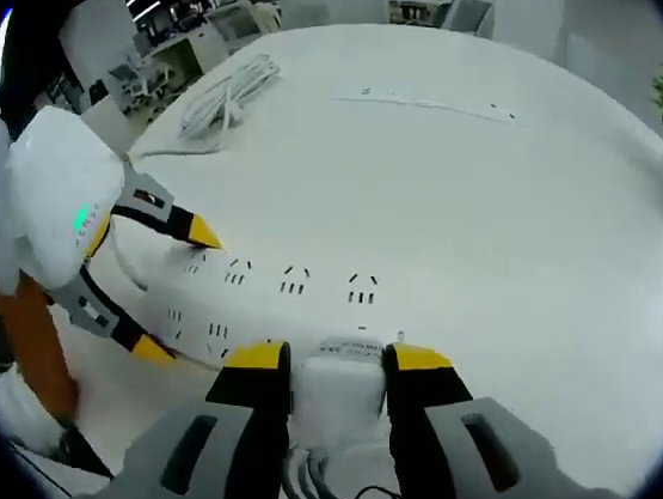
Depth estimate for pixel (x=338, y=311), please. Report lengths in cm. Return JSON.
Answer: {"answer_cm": 16.8}
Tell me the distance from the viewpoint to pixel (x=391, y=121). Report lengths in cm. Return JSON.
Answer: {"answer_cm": 28.3}
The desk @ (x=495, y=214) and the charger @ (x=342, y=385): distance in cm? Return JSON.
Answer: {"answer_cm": 20.8}
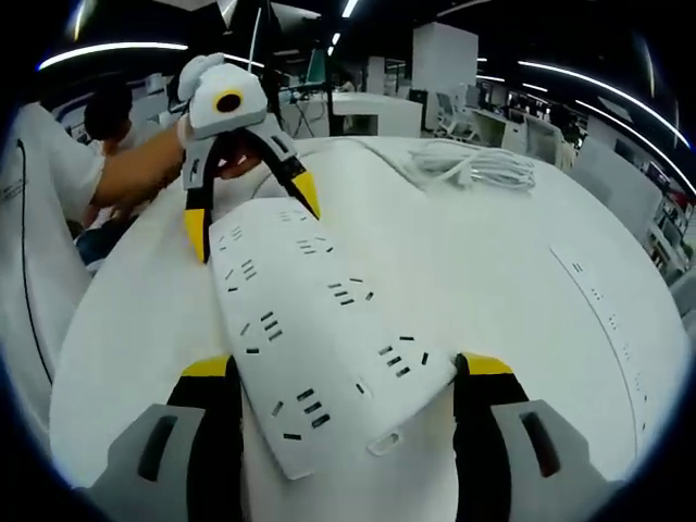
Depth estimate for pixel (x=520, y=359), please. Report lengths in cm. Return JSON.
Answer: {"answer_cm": 11.0}
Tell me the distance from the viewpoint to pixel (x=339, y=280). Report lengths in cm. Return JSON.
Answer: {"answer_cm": 13.4}
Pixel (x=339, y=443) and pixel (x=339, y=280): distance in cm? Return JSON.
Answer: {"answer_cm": 8.8}
